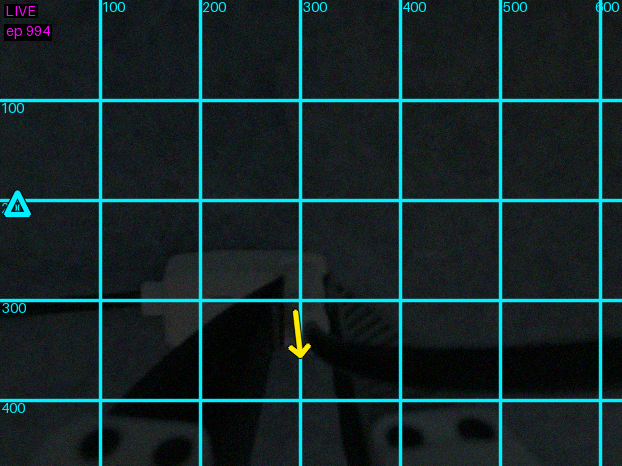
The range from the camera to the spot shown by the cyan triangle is 0.140 m.
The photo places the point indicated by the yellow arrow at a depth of 0.175 m.
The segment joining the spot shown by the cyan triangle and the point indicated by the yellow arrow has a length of 0.112 m.
